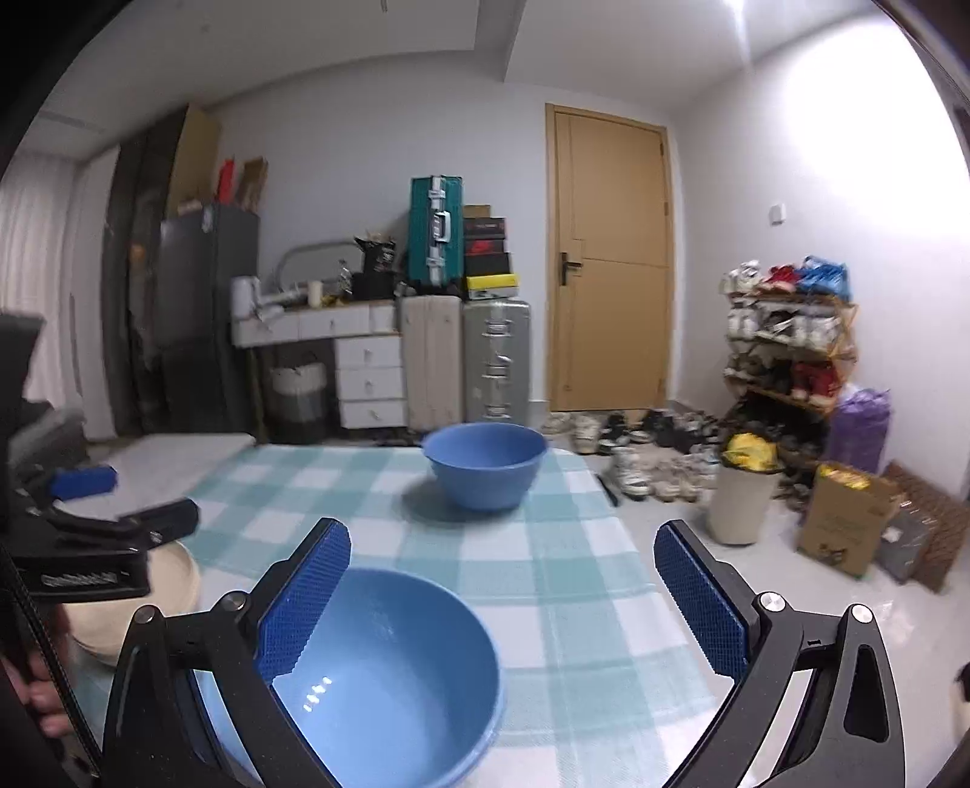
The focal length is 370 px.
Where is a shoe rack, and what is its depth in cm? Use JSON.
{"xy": [735, 381], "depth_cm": 149.8}
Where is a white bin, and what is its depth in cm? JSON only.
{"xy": [742, 496], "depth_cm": 95.0}
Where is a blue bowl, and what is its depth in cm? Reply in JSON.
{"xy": [503, 450], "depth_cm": 55.1}
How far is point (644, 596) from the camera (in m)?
0.315
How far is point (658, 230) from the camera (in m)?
2.173
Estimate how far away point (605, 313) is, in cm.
231.4
